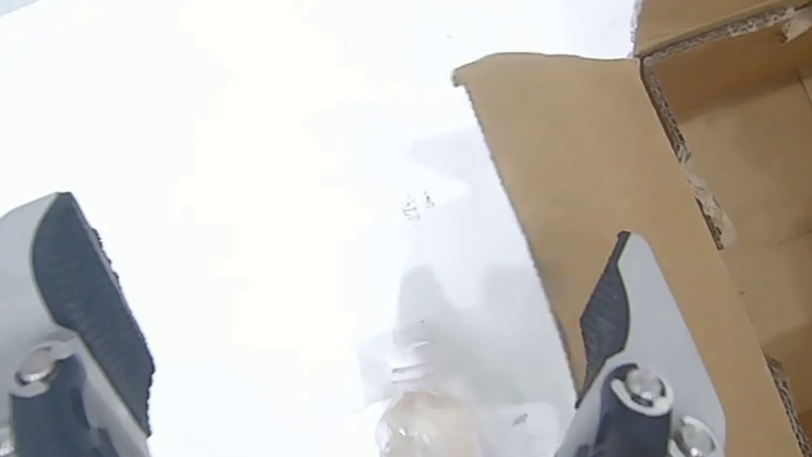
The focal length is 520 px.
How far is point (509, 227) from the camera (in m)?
0.380
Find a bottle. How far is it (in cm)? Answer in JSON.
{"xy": [427, 432], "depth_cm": 36.7}
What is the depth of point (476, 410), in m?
0.366
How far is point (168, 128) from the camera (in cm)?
42.6
